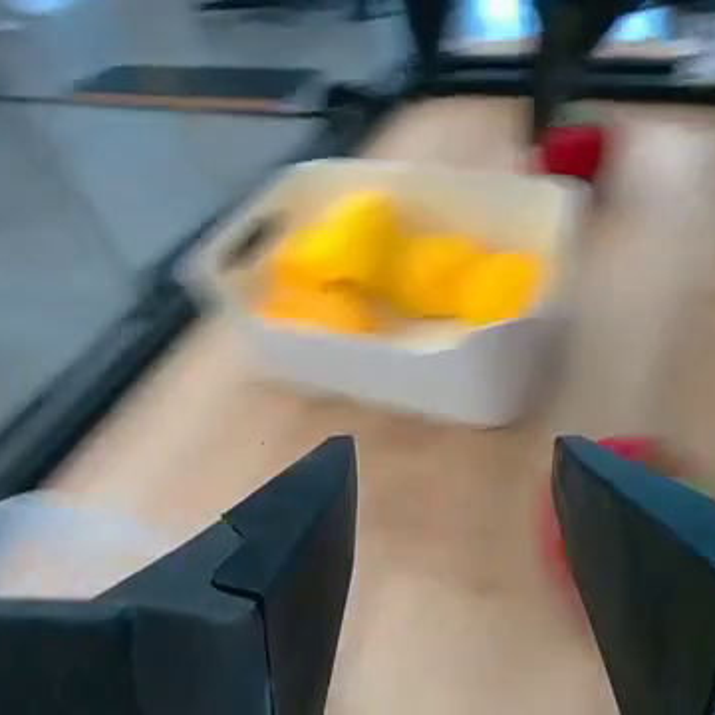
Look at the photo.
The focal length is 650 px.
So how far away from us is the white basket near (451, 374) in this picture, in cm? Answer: 32.1
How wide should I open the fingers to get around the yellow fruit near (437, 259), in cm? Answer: 3.8
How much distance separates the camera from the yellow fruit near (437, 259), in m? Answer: 0.388
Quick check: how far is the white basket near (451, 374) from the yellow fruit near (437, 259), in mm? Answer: 95
